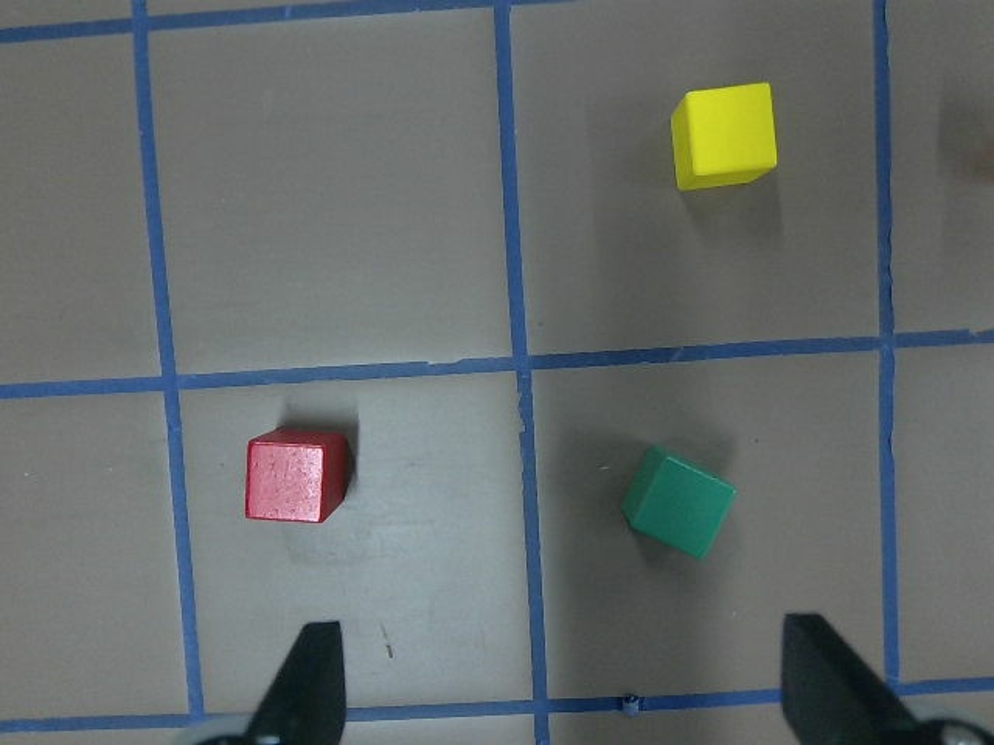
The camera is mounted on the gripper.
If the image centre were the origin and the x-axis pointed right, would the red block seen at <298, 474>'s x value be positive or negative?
negative
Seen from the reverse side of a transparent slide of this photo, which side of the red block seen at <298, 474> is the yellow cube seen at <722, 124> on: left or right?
left
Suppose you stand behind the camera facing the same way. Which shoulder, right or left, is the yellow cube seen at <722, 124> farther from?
left
